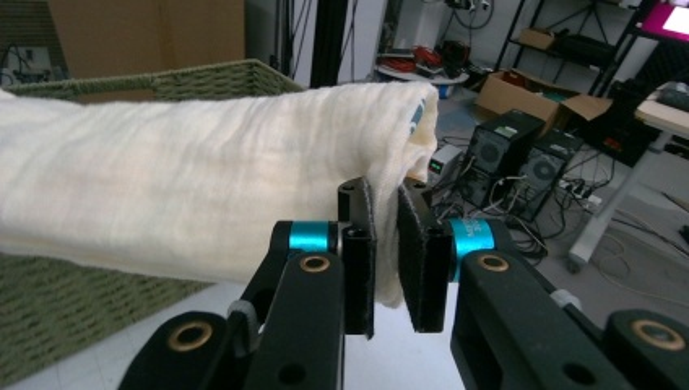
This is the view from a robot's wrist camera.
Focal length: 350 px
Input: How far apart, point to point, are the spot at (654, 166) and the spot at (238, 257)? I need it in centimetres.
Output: About 180.5 cm apart.
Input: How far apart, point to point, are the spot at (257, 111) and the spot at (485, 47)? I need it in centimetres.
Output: About 327.6 cm apart.
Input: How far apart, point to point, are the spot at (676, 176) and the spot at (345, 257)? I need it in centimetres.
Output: About 179.9 cm apart.
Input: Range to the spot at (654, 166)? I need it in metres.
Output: Approximately 1.402 m.
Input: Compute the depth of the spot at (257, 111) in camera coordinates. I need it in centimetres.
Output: Its depth is about 14.7 cm.
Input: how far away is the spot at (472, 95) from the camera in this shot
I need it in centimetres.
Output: Somewhere near 290.5 cm.
